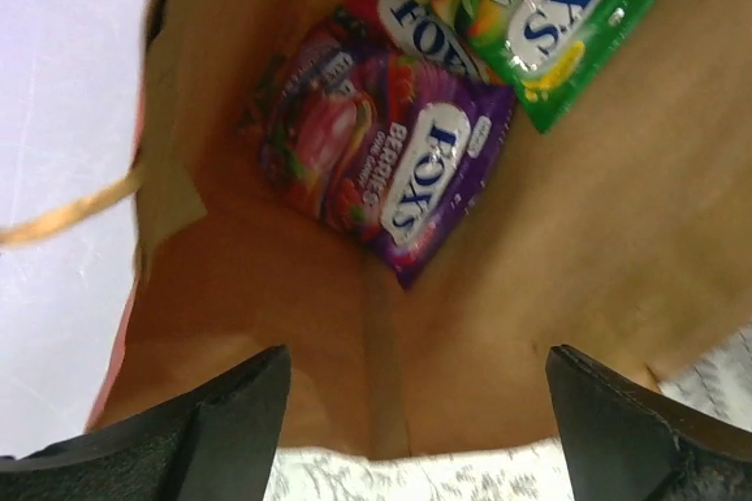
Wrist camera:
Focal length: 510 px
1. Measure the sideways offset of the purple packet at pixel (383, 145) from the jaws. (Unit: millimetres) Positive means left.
24
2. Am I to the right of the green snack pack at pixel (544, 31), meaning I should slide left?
No
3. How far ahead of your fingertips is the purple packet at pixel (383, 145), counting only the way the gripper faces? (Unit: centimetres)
20
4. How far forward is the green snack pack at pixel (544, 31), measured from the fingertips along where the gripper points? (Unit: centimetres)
20
